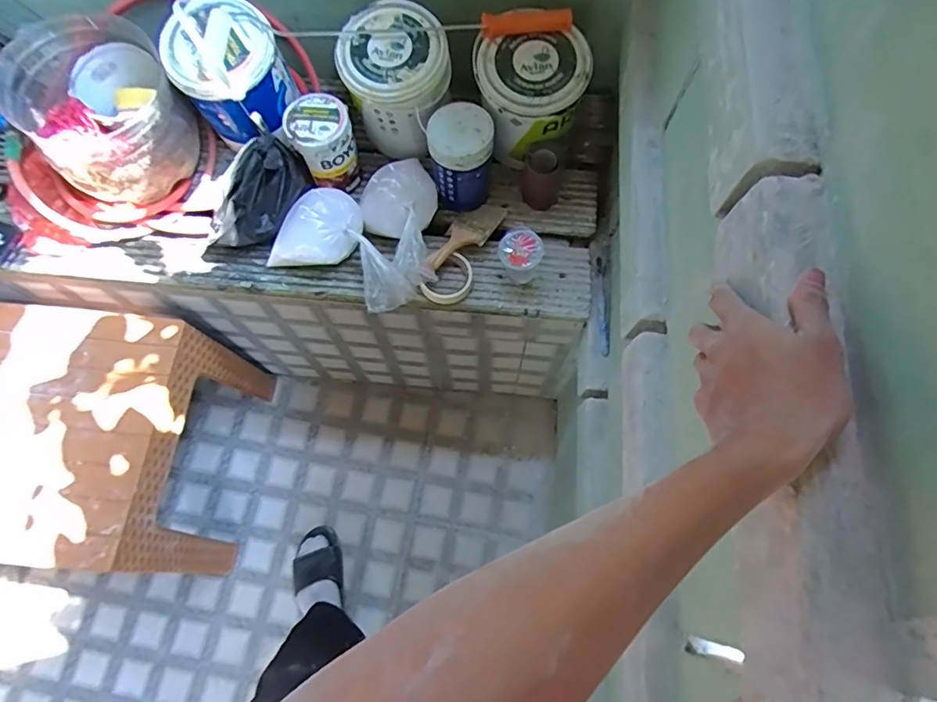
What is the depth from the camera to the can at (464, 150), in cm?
94.7
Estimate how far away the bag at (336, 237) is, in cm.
92.9
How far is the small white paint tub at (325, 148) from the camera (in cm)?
97.5
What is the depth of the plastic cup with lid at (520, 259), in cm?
93.4
